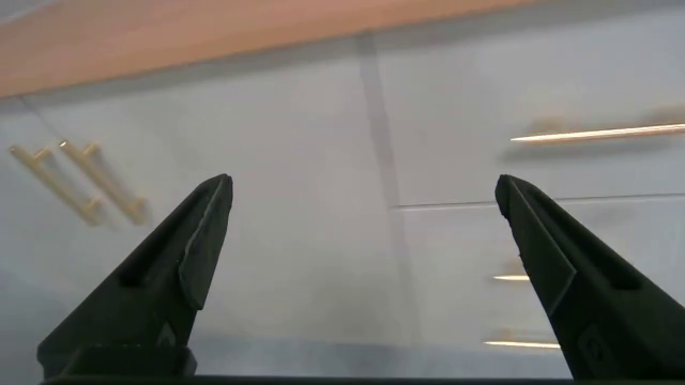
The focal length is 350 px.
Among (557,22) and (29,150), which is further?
(29,150)

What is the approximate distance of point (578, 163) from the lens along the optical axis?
34.9cm

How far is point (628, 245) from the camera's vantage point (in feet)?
1.40

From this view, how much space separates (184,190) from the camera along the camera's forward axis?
46.3cm

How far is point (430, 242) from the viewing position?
1.549 ft

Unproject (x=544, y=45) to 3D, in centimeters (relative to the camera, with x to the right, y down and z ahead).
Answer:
(15.8, -11.4, 27.3)

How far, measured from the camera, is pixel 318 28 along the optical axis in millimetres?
277

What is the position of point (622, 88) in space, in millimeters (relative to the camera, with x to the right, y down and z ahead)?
(233, -85, 290)

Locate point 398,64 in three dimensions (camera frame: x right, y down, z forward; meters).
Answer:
(0.049, -0.108, 0.300)

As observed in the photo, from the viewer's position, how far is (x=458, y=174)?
38.1 centimetres

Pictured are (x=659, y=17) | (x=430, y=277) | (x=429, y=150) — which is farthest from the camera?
(x=430, y=277)

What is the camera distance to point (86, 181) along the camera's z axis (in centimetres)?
47.5

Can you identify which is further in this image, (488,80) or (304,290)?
(304,290)

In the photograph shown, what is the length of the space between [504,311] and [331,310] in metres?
0.30

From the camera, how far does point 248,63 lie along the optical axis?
315mm

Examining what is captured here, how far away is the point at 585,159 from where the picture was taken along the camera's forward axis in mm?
345

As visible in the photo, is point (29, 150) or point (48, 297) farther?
point (48, 297)

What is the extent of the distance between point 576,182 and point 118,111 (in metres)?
0.49

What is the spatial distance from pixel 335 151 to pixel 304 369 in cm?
68.2

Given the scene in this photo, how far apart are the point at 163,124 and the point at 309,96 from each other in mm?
173

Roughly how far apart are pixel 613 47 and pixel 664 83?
0.06m

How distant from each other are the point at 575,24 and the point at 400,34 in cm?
12.8

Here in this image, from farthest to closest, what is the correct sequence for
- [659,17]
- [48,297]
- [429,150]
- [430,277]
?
[48,297] → [430,277] → [429,150] → [659,17]
